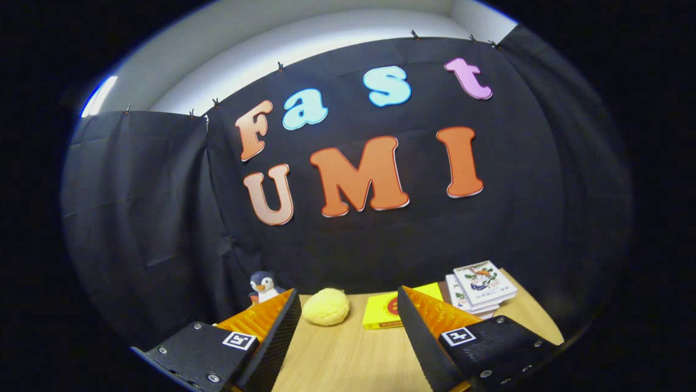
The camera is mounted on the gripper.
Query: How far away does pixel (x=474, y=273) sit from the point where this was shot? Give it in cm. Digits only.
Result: 52.4
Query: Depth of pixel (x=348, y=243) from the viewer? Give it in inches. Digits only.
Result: 31.2
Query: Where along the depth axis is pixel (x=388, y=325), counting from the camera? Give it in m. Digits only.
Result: 0.459
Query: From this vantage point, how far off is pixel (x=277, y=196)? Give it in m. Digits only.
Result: 0.880
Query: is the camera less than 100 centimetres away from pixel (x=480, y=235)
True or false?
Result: true
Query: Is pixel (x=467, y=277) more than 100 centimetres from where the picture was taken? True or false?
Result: false
